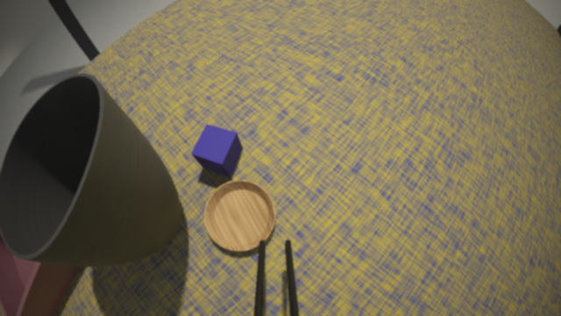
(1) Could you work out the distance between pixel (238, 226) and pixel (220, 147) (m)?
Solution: 0.059 meters
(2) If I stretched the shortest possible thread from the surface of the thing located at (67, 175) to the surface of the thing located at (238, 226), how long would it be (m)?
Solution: 0.018 meters
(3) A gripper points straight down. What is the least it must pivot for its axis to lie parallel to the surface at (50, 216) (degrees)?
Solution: 3°
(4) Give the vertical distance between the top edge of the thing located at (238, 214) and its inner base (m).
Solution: 0.007 meters
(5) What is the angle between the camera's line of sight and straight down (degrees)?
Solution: 25°
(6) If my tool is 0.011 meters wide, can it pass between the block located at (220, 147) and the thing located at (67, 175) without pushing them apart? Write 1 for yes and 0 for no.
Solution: 1
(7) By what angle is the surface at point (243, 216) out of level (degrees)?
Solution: 0°
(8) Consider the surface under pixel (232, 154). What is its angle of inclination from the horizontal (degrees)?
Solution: 90°
